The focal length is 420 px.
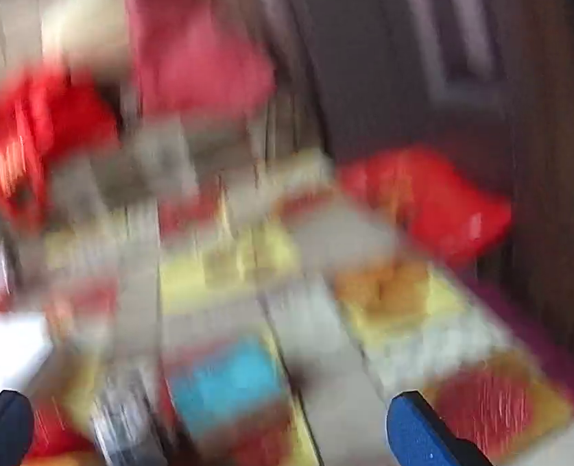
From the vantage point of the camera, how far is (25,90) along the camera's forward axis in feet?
2.31

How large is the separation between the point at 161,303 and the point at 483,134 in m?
0.57

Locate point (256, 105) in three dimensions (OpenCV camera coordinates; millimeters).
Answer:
(-50, -235, 754)

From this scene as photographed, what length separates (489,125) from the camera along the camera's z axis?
0.62 m

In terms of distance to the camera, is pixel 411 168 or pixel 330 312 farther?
pixel 411 168

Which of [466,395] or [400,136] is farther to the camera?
[400,136]

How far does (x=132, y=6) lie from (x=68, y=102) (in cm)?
22.7

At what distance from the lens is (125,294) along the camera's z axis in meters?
0.46

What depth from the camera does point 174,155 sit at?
784 millimetres

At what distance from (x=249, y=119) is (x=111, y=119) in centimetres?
28.9

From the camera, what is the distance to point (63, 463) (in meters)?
0.21

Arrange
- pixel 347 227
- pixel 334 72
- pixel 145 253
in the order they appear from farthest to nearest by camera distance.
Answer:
pixel 334 72 → pixel 145 253 → pixel 347 227

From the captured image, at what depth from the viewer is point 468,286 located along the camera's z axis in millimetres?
357

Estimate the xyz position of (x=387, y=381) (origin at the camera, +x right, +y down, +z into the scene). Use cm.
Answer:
(7.3, 10.0, 27.6)

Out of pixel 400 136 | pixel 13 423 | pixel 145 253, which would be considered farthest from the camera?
pixel 400 136

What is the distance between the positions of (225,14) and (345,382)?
29.48 inches

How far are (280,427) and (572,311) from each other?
349 mm

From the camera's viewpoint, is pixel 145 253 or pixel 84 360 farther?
pixel 145 253

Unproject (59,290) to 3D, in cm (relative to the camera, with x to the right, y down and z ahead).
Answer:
(-30.6, 7.6, 51.0)

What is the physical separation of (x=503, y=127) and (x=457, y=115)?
124 millimetres

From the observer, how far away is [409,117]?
847mm

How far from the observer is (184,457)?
0.25 m

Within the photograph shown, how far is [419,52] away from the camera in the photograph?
73.6 cm
